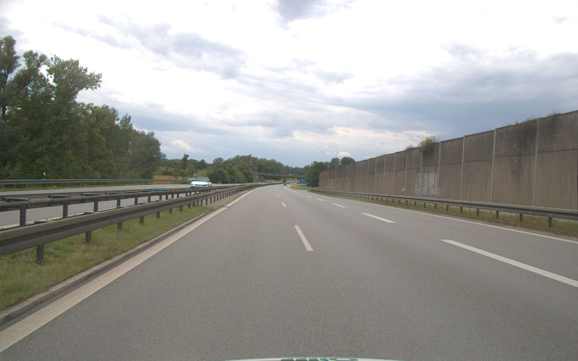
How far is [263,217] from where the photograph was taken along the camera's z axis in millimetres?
20317

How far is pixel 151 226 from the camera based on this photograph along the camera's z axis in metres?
13.8

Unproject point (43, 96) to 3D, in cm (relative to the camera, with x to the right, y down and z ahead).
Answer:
(-3912, -1203, 7588)

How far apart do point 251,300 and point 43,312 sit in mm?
2454

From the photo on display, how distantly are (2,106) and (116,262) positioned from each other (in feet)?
259

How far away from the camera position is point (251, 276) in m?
7.98

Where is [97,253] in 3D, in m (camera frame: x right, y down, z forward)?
(-3.64, 1.35, 9.03)

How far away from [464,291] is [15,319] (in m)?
5.74

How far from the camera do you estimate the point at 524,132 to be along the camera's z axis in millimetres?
21699

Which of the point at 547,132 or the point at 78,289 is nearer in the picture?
the point at 78,289

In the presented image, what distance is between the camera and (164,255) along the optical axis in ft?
32.5

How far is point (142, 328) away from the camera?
5.16 m

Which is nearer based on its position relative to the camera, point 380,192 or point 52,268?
point 52,268

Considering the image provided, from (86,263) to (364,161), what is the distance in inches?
2077

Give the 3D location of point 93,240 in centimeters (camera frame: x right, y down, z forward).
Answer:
(-408, 122, 989)

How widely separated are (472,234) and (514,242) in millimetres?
2324

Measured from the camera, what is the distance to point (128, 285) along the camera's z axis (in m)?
7.03

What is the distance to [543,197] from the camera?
20306 millimetres

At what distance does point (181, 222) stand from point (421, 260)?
29.0 feet

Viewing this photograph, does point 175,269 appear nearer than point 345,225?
Yes

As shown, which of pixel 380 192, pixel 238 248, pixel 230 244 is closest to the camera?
pixel 238 248

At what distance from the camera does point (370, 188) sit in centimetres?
5517

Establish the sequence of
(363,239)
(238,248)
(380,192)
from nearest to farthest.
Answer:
(238,248) < (363,239) < (380,192)
